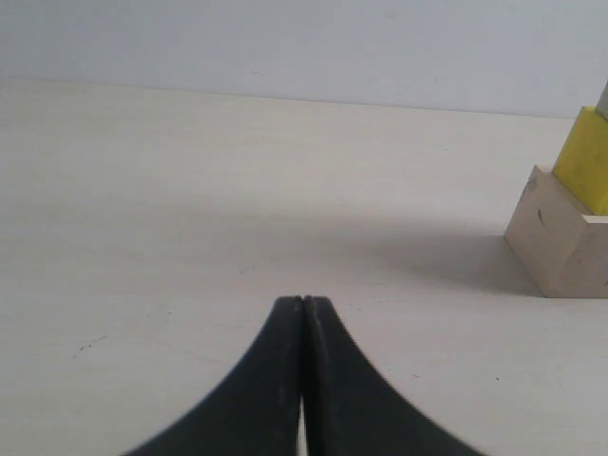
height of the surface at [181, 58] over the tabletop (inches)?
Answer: 1.8in
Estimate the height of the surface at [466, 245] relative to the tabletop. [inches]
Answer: 0.0in
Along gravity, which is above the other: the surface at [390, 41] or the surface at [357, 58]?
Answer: the surface at [390, 41]
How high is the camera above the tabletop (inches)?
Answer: 10.4in
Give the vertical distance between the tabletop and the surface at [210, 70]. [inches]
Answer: 1.3in
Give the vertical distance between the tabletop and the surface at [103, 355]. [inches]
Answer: 0.0in
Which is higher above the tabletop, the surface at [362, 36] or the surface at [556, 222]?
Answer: the surface at [362, 36]
